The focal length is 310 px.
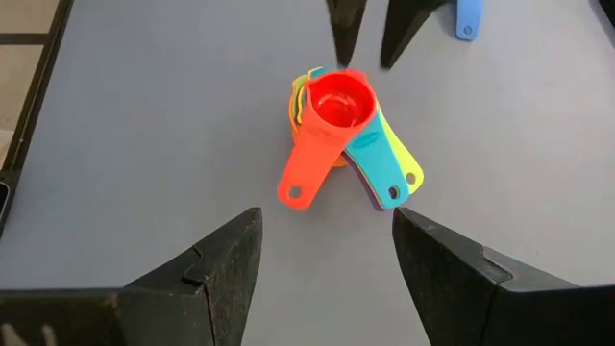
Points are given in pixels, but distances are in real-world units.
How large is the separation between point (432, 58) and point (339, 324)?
0.332 metres

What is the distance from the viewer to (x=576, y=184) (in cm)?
33.9

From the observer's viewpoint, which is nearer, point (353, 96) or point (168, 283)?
point (168, 283)

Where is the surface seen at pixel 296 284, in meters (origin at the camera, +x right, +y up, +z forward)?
(-0.009, -0.100, 0.284)

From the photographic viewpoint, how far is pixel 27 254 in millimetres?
283

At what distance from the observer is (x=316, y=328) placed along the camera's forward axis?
27.2cm

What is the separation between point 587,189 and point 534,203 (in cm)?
6.7

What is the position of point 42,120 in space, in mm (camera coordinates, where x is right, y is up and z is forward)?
(-285, 58, 338)

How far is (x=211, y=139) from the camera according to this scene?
0.336 metres

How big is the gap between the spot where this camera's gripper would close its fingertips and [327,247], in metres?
0.196

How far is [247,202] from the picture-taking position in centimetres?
31.2

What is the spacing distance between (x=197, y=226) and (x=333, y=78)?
18.9 centimetres

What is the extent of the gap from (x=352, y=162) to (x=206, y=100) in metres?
0.191

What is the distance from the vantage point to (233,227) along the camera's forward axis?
89mm

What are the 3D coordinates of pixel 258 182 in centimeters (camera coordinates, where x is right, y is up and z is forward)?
(-4.8, -0.8, 32.0)

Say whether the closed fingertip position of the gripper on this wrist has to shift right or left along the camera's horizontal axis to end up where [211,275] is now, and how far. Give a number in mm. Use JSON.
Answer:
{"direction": "left", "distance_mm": 30}

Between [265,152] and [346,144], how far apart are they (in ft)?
0.345

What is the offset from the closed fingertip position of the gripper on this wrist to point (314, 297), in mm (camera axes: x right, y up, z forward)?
(-3, -91, 172)

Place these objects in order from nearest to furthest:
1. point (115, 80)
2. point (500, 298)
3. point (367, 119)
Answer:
point (500, 298), point (367, 119), point (115, 80)

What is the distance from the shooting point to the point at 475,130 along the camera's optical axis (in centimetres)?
35.7

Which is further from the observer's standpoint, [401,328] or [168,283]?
[401,328]

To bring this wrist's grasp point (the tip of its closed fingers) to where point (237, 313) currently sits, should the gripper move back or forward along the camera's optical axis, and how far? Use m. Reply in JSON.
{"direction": "back", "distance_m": 0.030}

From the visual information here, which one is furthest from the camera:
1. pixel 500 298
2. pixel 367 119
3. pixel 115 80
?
pixel 115 80

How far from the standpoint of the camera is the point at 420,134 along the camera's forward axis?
35.2 centimetres

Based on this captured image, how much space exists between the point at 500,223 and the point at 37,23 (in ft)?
1.962

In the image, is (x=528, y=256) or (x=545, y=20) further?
(x=545, y=20)

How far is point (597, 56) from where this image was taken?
0.415m
